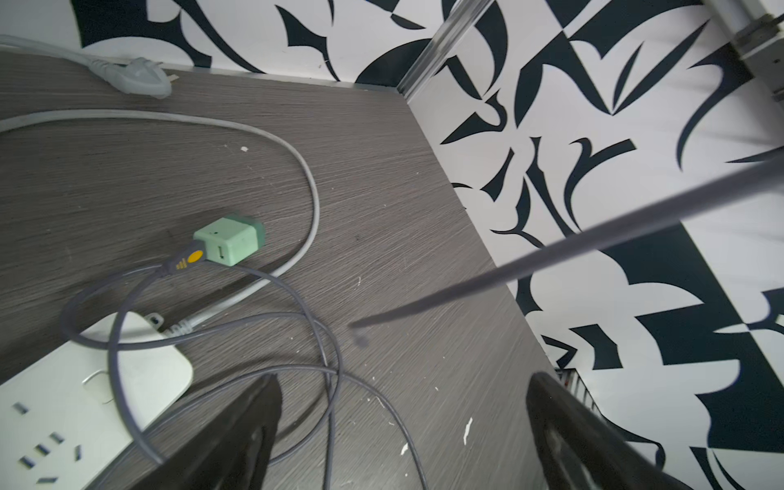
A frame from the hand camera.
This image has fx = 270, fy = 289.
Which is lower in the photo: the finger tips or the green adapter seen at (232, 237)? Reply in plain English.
In the photo, the finger tips appear lower than the green adapter seen at (232, 237).
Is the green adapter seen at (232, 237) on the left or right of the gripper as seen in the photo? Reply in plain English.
For the green adapter seen at (232, 237), it's left.
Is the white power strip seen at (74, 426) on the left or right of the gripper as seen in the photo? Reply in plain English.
For the white power strip seen at (74, 426), it's left.
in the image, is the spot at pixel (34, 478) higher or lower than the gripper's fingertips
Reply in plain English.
In the image, the spot at pixel (34, 478) appears lower than the gripper's fingertips.
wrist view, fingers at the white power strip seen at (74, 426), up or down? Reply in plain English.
Down from the camera's view.
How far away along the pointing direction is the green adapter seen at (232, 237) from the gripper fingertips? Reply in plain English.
Roughly 16 centimetres.
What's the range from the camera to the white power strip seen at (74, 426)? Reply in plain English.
About 17 centimetres.
